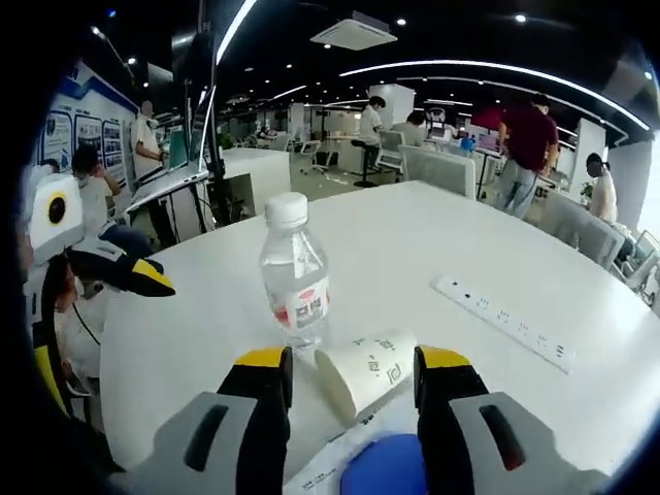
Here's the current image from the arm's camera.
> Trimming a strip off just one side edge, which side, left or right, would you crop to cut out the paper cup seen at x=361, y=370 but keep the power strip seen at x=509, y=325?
left
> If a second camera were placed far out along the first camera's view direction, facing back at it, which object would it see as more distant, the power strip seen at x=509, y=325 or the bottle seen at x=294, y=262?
the bottle
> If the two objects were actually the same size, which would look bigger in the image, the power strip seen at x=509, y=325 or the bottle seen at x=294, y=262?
the bottle
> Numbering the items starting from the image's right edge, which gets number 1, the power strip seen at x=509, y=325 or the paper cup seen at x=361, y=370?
the power strip
